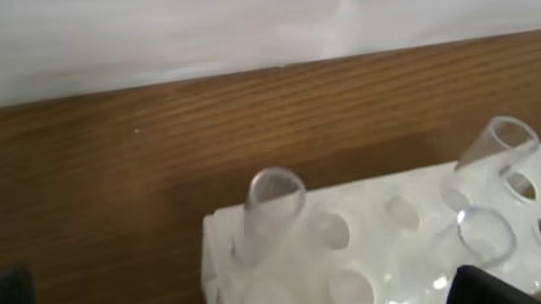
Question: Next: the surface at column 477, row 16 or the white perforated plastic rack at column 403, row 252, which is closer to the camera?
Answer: the white perforated plastic rack at column 403, row 252

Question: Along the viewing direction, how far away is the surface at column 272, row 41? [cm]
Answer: 30.2 cm

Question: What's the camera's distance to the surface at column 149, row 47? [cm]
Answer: 27.1 cm

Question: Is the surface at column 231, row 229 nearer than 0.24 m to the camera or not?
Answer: yes

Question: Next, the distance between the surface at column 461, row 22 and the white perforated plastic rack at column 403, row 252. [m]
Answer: 0.260 m

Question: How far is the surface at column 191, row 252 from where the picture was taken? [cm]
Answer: 24.2 cm

